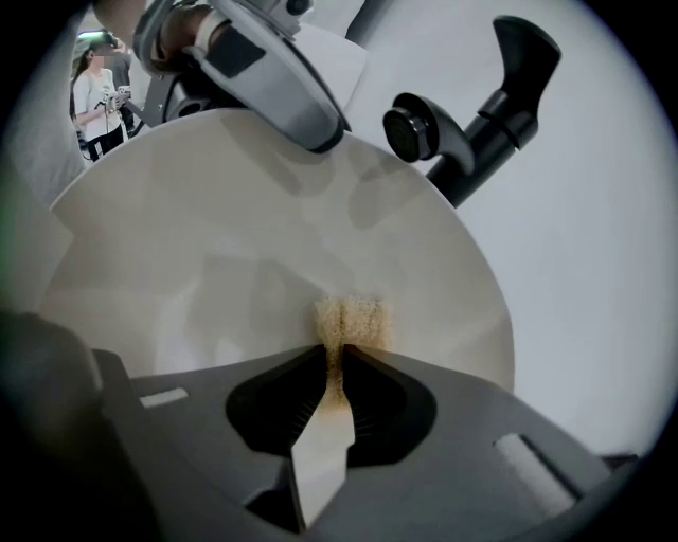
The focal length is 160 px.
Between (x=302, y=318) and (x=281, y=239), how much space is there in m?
0.06

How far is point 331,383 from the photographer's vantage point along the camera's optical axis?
0.357 ft

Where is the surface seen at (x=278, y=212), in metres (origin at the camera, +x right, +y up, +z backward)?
(-0.038, 0.038, -0.097)

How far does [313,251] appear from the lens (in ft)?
0.35

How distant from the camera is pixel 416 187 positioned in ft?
0.29

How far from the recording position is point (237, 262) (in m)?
0.10

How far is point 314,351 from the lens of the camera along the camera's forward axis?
3.89 inches

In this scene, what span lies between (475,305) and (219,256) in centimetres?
17.6

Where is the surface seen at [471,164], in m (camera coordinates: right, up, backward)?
(0.083, 0.065, -0.071)

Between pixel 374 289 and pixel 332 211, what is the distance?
0.206ft

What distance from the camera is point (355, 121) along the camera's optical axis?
0.698 ft

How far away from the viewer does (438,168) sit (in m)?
0.10

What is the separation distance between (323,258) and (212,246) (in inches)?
2.99

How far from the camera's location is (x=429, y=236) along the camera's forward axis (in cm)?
9.8

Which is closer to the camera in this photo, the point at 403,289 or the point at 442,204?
the point at 442,204

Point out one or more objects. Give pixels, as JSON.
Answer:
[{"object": "yellow sponge", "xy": [349, 315]}]
